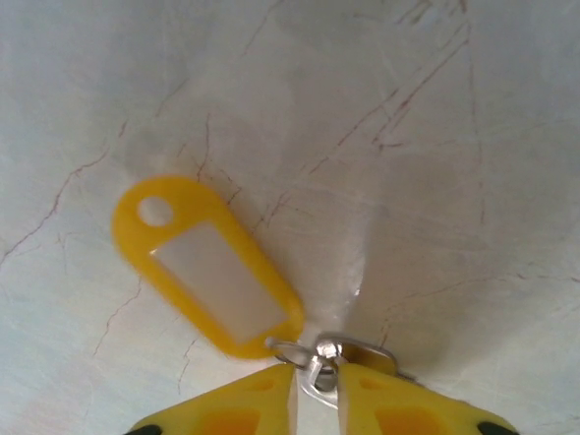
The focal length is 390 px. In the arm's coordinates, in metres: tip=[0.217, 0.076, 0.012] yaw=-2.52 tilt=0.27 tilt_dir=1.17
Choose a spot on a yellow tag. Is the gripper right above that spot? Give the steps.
Yellow tag: pixel (189, 248)
Going straight down, the gripper lands at: (320, 366)
Gap right in the picture ≈ -0.027 m
Gap up in the picture ≈ 0.035 m
Picture right, in the arm's axes = (cos(yaw), sin(yaw)) = (cos(-2.52), sin(-2.52)) = (-0.813, -0.582)
Picture up, in the arm's axes = (-sin(yaw), cos(yaw)) = (0.582, -0.813)
Move = gap right × picture right + gap up × picture up = -0.027 × (-0.813, -0.582) + 0.035 × (0.582, -0.813) = (0.042, -0.013) m
New position = tip + move = (0.217, 0.076) + (0.042, -0.013) = (0.259, 0.063) m
Distance to move = √(0.042² + (-0.013)²) = 0.044 m
Lined up (within 0.02 m)? 0.044 ≥ 0.02, so no
